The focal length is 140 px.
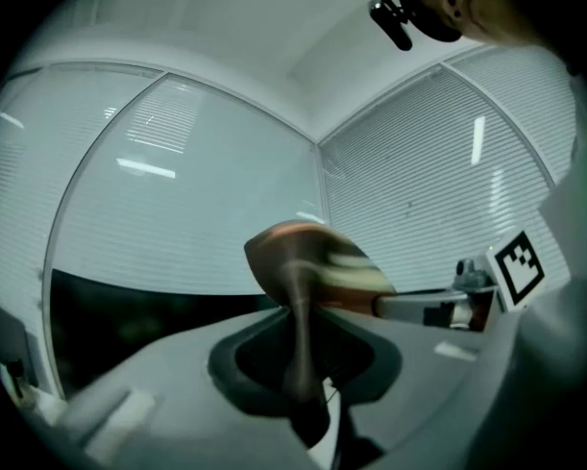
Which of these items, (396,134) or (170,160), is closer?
(170,160)

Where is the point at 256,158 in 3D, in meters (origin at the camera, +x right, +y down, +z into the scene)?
(-0.187, -0.386, 0.666)

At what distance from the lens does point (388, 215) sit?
0.596m

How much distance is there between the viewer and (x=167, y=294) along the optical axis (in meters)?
0.234

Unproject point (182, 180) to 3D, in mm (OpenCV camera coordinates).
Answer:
(-399, -199, 428)

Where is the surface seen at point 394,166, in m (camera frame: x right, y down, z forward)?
(0.495, -0.337, 0.593)

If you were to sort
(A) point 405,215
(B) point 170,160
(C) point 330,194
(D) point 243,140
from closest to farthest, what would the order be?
(B) point 170,160 → (A) point 405,215 → (D) point 243,140 → (C) point 330,194

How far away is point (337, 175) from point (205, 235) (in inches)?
31.50

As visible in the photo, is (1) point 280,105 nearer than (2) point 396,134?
No

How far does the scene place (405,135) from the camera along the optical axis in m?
0.545

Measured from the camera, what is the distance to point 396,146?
23.12 inches

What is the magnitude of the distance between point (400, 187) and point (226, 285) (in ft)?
2.715

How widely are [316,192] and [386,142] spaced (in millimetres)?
502

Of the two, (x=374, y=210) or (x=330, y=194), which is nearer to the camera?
(x=374, y=210)

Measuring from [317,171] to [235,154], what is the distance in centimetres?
57.0

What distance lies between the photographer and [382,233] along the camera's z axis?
0.606 meters

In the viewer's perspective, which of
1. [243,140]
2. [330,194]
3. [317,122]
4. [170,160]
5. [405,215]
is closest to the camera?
[170,160]

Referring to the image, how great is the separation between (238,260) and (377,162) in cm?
81.8

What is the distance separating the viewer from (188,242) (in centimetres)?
40.7

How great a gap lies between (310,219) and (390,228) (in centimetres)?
40.4

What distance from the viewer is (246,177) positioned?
0.605 meters

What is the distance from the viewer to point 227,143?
578 mm

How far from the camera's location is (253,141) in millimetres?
680
